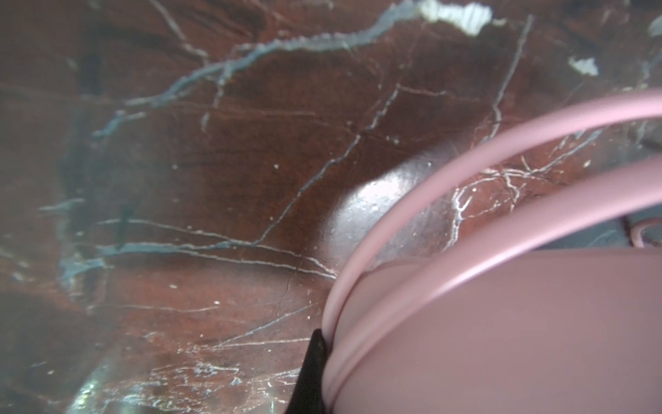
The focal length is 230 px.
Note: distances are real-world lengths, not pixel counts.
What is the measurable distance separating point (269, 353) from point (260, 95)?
12.7 cm

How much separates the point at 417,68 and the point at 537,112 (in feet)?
0.174

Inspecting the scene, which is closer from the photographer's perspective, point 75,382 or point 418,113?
point 418,113

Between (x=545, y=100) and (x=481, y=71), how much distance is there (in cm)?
3.2

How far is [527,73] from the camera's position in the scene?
0.074 meters

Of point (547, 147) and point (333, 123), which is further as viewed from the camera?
point (547, 147)

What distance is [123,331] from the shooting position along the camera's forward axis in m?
0.097

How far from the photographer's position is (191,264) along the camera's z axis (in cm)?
8.6

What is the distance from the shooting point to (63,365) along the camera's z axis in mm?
100

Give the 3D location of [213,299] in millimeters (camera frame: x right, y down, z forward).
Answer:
(-50, 36, 98)

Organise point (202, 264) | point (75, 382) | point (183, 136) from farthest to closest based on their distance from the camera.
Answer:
point (75, 382), point (202, 264), point (183, 136)

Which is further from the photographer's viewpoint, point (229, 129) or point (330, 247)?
point (330, 247)

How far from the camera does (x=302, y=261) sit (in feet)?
0.319

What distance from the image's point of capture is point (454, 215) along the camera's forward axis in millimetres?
102

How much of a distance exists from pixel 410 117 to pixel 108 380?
0.174m

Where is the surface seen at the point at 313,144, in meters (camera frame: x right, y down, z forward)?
(-0.005, -0.018, 0.071)

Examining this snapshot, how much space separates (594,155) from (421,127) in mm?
89

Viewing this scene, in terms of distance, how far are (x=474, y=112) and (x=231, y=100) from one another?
0.076 meters

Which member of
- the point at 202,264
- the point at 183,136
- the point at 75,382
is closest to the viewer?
the point at 183,136

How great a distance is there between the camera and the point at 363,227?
0.310 ft

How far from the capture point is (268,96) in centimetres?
6.2

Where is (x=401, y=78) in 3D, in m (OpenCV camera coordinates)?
(0.020, -0.034, 0.067)

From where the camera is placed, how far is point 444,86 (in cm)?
7.0
